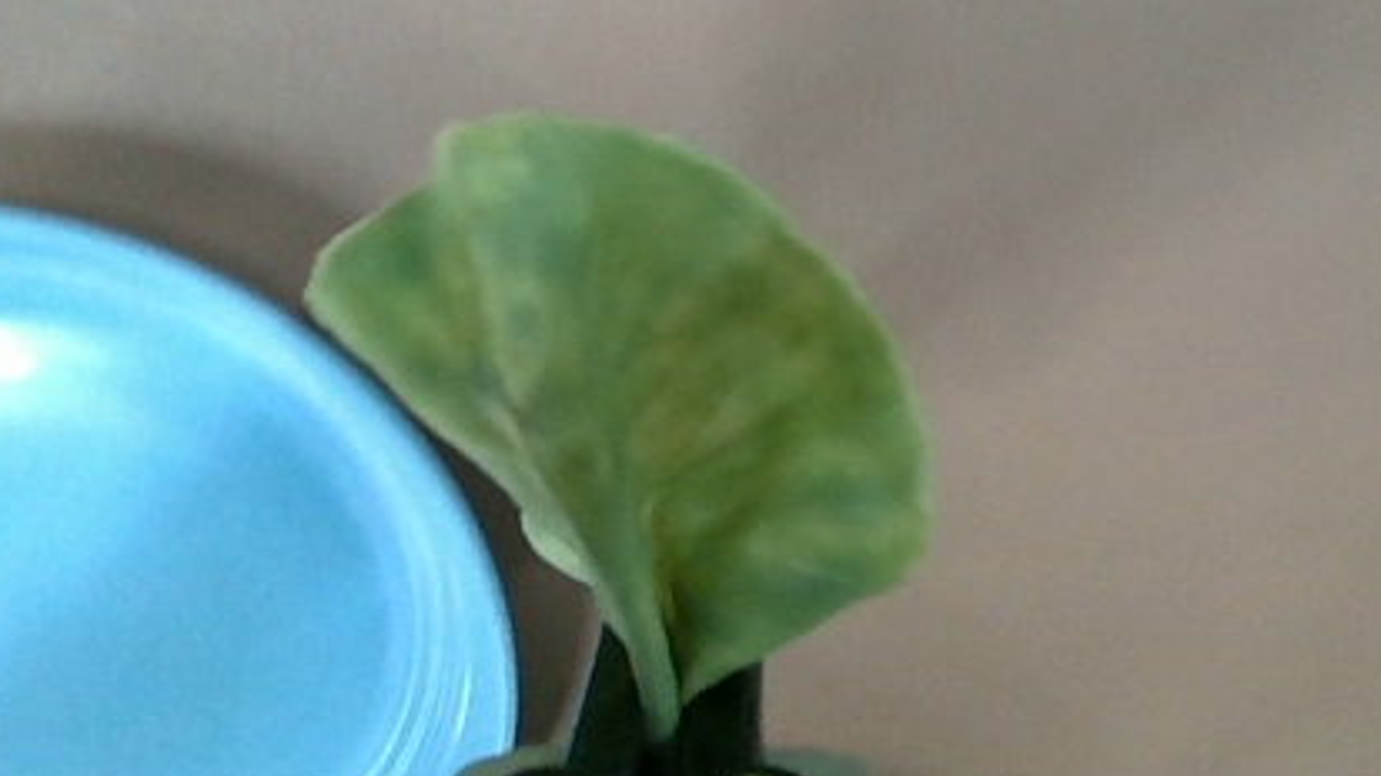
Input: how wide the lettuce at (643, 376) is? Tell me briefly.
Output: The span of the lettuce at (643, 376) from edge to edge is 4.7 centimetres.
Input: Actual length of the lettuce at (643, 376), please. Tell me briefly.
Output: Measured end to end, the lettuce at (643, 376) is approximately 7.5 centimetres.
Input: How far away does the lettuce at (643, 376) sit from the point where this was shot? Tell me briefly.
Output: The depth of the lettuce at (643, 376) is 15.2 centimetres.
